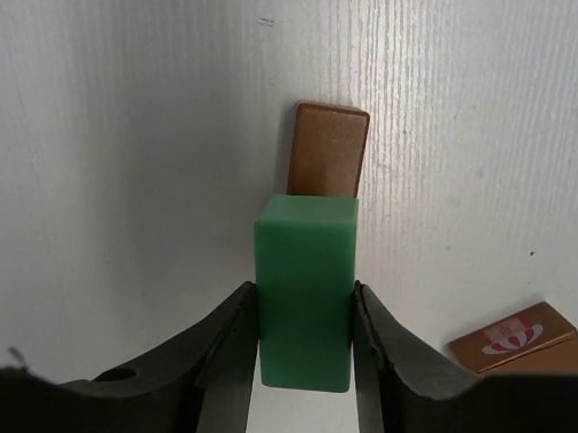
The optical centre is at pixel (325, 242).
If the gripper's fingertips are the origin and the axes are the camera's (x right, y down, z forward), what are the brown bar's coordinates in inches?
[0.3, -2.1, 1.3]
